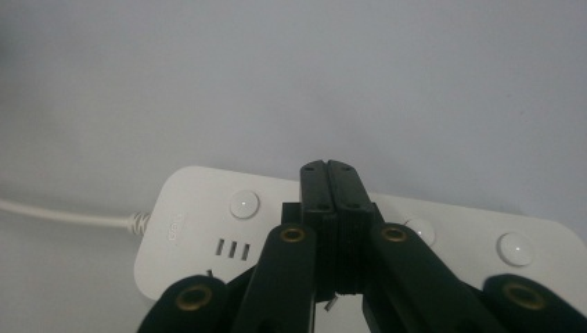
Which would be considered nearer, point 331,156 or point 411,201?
point 411,201

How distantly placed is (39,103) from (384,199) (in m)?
0.26

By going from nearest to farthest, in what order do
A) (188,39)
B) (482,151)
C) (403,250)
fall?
1. (403,250)
2. (482,151)
3. (188,39)

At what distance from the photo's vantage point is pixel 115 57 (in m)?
0.24

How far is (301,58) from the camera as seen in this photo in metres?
0.23

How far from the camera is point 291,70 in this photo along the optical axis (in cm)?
22.3

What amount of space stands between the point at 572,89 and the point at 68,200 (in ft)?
1.12

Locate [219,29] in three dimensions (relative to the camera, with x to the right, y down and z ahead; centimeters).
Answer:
(-6.0, -11.1, 24.4)

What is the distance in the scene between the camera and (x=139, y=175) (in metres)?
0.20

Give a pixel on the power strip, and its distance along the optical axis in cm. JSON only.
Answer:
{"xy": [206, 235], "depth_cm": 14.7}

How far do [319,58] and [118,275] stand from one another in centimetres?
19.4

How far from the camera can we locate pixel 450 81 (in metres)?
0.21

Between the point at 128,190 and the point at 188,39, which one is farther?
the point at 188,39

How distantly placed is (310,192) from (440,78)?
0.573ft

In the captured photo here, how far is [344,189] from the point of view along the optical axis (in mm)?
86

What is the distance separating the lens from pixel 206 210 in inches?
5.97

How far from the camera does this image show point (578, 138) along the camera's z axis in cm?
18.8

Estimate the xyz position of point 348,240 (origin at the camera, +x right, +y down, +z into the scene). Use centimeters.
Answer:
(1.4, 1.9, 7.6)
